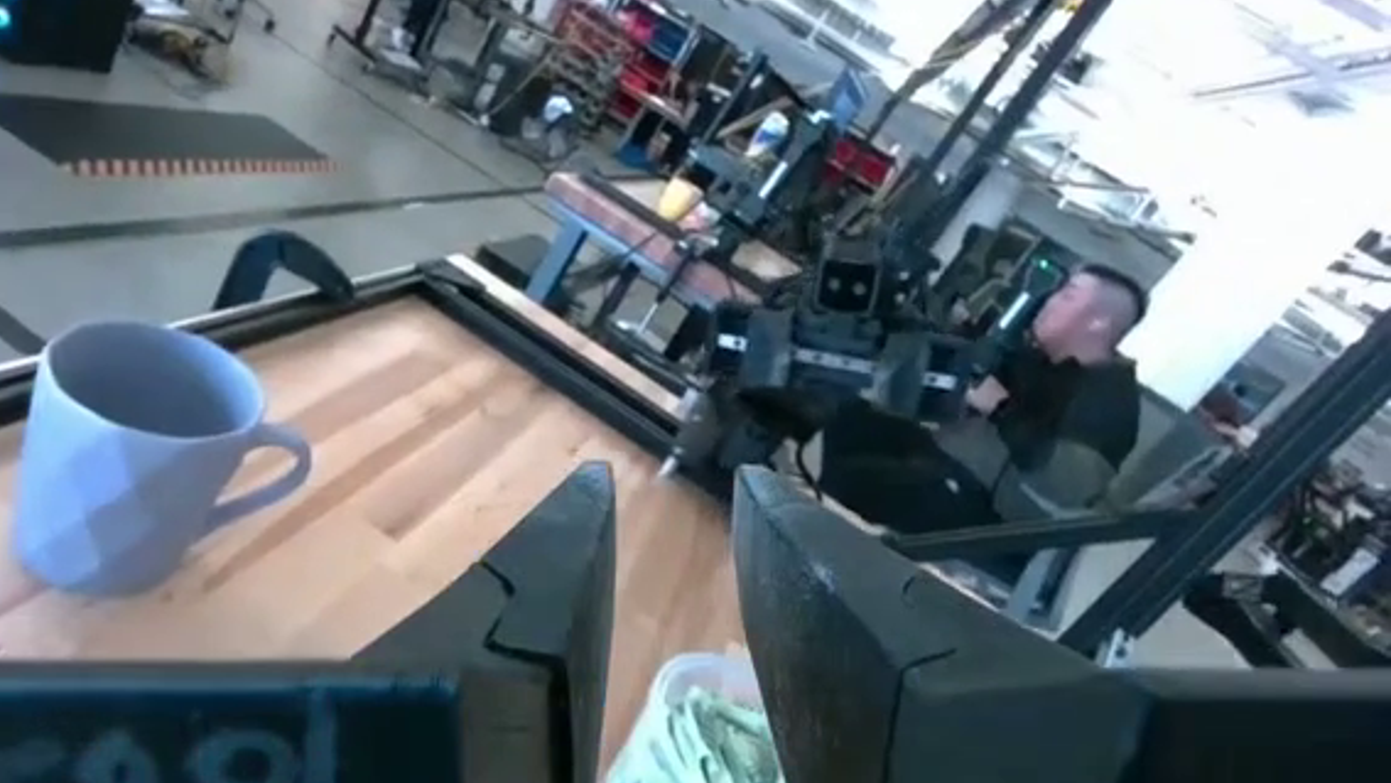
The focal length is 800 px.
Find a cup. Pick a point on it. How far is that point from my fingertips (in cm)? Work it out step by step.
Where the fingertips would meet: pixel (685, 511), depth ≈ 11.0 cm
Cup: pixel (111, 497), depth ≈ 32.4 cm
Forward = object depth − fingertip depth = 32.4 − 11.0 = 21.4 cm
Right of the fingertips ≈ -21.6 cm
Down from the fingertips ≈ 3.2 cm
Distance = √(forward² + right² + down²) = √(21.4² + (-21.6)² + 3.2²) = 30.6 cm
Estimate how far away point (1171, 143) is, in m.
4.35
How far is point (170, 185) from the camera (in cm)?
280.3
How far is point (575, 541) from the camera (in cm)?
8.3
